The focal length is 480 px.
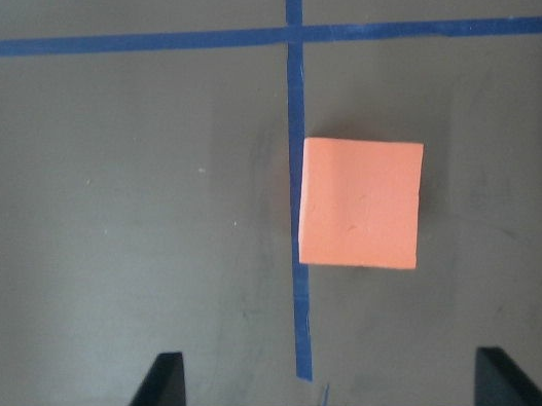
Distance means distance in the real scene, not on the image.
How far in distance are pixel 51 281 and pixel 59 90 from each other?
4.76 inches

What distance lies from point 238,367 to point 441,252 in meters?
0.149

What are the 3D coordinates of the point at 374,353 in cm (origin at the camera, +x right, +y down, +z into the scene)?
(6.6, 9.6, 30.6)

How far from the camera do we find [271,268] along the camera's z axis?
0.304m

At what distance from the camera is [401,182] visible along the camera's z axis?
233 millimetres

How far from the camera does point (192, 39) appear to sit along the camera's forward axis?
28.8 centimetres

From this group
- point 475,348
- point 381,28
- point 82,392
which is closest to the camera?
point 381,28

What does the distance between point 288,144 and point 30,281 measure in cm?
18.8

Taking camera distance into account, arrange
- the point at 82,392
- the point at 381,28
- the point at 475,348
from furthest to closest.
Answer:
the point at 82,392
the point at 475,348
the point at 381,28

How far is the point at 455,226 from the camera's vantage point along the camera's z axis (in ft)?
0.958

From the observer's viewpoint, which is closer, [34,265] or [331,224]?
[331,224]

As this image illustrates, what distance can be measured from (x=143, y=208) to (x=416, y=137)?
0.175 meters

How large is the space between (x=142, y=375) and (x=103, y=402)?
0.107 feet

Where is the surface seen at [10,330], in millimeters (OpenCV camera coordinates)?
(-169, 83, 320)

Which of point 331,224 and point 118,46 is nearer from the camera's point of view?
point 331,224

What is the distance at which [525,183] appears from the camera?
28.6 centimetres

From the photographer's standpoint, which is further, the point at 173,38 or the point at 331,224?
the point at 173,38

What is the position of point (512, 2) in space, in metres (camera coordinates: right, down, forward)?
(0.143, -0.118, 0.272)

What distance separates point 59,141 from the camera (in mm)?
302

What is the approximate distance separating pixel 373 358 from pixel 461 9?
22.1cm

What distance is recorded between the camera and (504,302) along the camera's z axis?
29.6cm

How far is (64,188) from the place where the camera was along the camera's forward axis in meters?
0.306

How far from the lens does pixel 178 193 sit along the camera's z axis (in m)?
0.301
